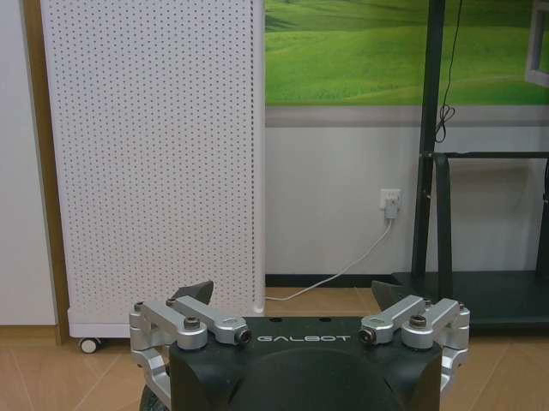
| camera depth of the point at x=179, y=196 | 897 mm |
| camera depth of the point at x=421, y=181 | 1262 mm |
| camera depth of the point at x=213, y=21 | 825 mm |
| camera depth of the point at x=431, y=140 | 1234 mm |
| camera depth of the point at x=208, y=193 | 896 mm |
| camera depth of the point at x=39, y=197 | 920 mm |
